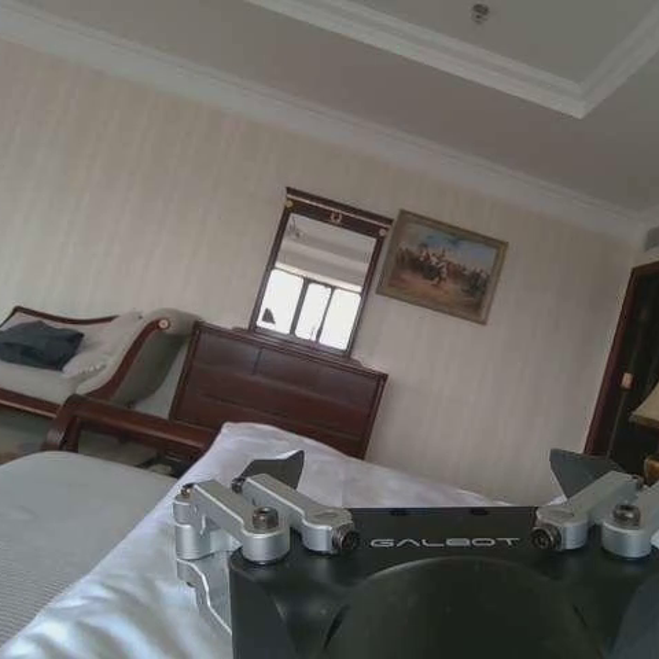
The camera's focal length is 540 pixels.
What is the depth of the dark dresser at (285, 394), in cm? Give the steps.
Physical size ≈ 113.6 cm
Edge pixels: (183, 369), (375, 417)
Size in the image = √((375 − 183)² + (417 − 369)²) = 198 px
Depth = focal length × physical size ÷ size in the image = 540 × 113.6 ÷ 198 = 309.8 cm
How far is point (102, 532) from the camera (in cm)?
110.0
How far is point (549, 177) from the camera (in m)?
3.765
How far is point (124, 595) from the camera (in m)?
0.585
